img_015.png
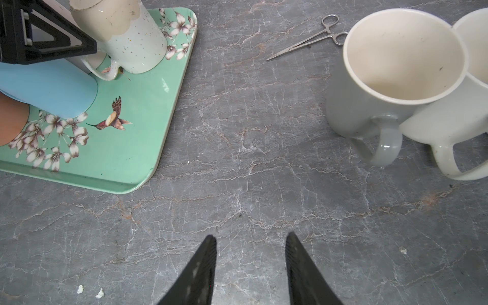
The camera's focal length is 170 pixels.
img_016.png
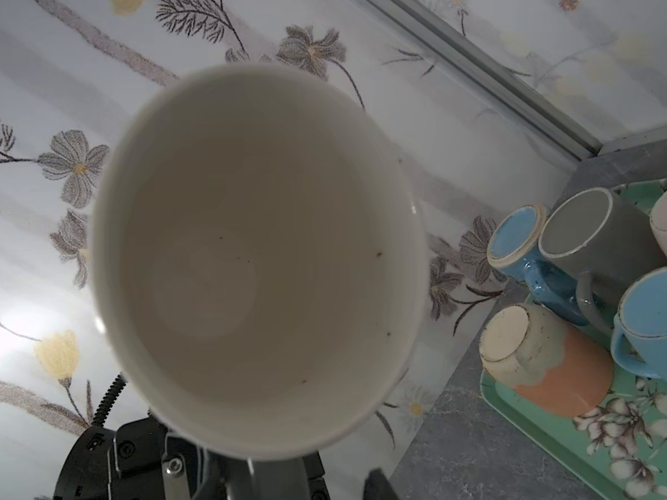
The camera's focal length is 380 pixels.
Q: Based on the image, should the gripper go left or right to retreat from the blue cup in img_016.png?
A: Left
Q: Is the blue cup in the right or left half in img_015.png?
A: Left
